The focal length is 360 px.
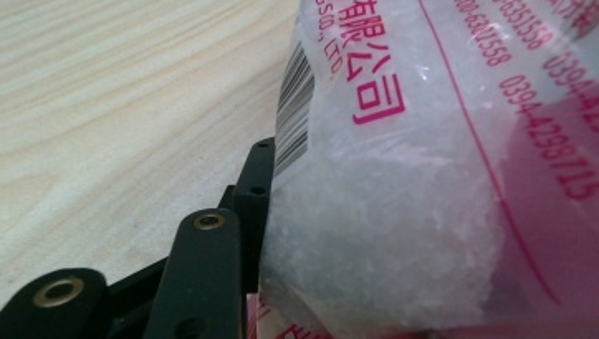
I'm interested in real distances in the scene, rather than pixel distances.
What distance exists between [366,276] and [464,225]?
0.020 m

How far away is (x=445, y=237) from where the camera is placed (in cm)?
6.0

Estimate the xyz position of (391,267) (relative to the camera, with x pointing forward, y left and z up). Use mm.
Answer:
(64, -16, -17)

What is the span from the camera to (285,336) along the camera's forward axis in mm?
77

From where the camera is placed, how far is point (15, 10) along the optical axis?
0.531 ft

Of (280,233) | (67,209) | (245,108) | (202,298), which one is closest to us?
(202,298)

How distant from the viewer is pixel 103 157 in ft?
0.428

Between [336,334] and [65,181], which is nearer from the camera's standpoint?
[336,334]

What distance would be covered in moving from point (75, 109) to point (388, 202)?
12.9 cm

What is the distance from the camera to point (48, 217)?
11.7 centimetres

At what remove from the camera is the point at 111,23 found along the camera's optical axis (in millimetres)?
166

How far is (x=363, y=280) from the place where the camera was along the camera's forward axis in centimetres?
6.6

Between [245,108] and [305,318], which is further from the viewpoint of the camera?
[245,108]

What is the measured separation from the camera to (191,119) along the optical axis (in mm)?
144

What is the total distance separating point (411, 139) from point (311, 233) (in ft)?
0.089

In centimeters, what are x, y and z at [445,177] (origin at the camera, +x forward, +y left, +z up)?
(6.2, -2.6, -0.1)

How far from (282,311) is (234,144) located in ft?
0.256

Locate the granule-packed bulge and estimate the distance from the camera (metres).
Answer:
(389, 242), 0.064 metres
